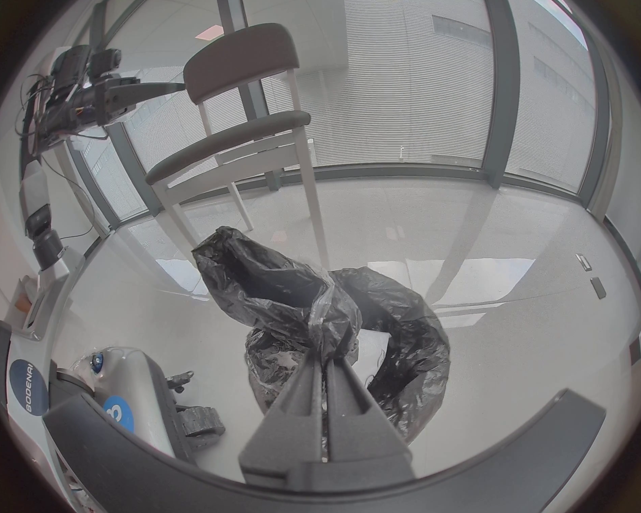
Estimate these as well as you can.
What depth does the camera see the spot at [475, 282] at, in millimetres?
Roughly 436 millimeters
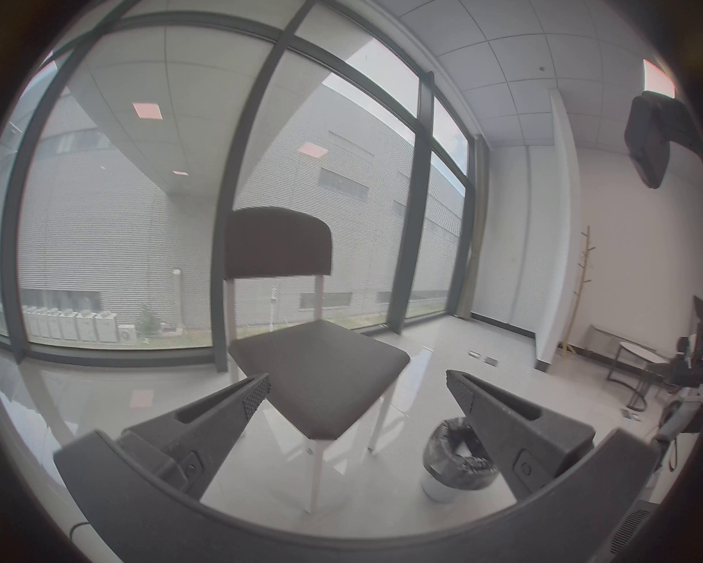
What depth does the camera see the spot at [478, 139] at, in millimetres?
Roughly 2243 millimeters
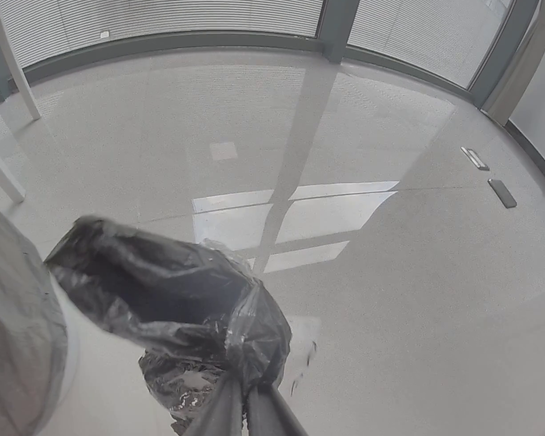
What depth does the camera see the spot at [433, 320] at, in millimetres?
Roughly 314 millimeters
